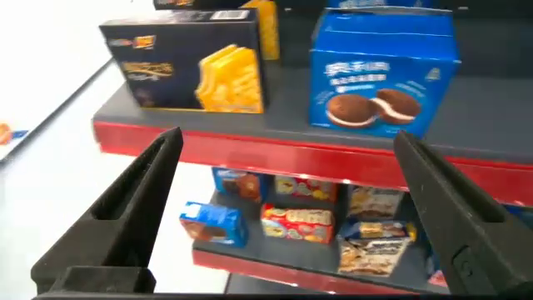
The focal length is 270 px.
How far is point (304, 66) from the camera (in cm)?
36.8
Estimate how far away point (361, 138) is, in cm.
26.9
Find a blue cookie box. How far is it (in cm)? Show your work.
Location: (383, 71)
Endpoints: (312, 69), (455, 73)
Apparent size = √((455 - 312)² + (73 - 69)²) = 143 px
Physical size ≈ 10.9 cm
Distance from the camera = focal length · physical size / apparent size = 270 · 10.9 / 143 = 20.6 cm
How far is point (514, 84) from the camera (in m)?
0.31
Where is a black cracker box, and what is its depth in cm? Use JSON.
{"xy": [191, 67], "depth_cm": 27.9}
